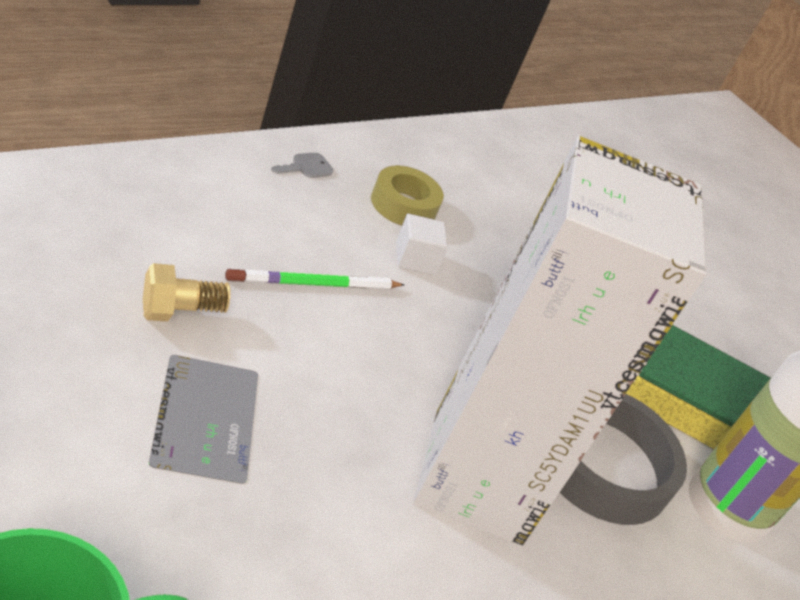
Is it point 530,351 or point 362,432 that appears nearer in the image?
point 530,351

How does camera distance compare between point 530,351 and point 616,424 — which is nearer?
point 530,351

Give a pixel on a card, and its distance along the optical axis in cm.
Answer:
(205, 420), 59.5 cm

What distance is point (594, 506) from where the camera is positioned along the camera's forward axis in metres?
0.633

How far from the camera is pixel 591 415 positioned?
1.745ft

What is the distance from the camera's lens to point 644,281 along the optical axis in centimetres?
47.7

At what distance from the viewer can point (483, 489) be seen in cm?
58.0

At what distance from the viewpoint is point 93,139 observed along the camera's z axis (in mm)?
2316

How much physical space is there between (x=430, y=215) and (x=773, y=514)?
1.063 ft

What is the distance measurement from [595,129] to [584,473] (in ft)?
1.569

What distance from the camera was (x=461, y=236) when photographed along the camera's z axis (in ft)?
2.659

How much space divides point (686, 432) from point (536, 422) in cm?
21.9

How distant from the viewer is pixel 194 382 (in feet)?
2.013

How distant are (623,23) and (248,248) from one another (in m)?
3.362

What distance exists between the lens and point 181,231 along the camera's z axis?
27.95 inches

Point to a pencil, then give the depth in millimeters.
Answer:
(310, 279), 706 millimeters

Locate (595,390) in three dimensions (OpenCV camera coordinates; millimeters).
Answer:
(98, 45, 521)

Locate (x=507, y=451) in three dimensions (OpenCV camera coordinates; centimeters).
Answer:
(5.8, 8.1, 55.9)

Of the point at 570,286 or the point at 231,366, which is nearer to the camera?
the point at 570,286
